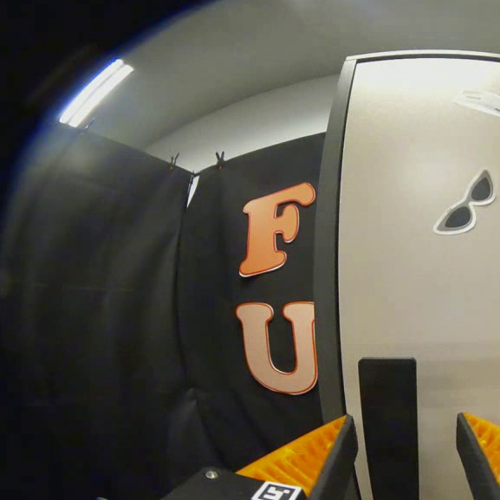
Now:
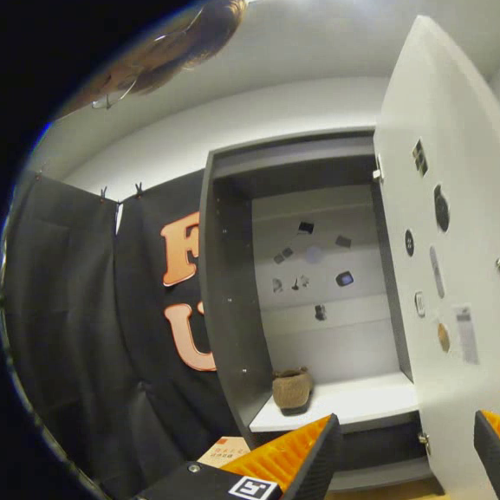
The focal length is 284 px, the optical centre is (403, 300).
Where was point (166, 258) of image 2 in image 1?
[247, 242]
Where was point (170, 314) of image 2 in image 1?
[243, 314]
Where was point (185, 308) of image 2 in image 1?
[266, 308]
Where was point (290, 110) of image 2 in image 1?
hidden
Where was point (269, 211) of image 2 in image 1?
hidden
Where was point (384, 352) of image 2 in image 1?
out of view
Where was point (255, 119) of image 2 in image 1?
hidden
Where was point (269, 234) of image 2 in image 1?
hidden
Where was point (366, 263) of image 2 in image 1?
out of view
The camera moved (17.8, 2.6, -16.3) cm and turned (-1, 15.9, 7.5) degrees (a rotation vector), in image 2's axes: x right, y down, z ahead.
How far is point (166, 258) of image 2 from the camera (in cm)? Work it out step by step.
Match in image 1: (247, 242)
Lens distortion: too large to triangulate
Depth by eye ≈ 76.3 cm
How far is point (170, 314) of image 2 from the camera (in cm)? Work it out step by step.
Match in image 1: (243, 314)
Lens distortion: too large to triangulate
Depth by eye ≈ 74.9 cm
